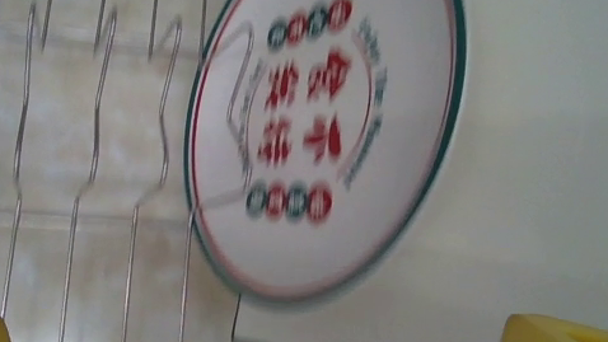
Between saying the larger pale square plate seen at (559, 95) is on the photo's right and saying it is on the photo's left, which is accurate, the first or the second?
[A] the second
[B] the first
B
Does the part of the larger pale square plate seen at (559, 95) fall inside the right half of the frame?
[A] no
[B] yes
B
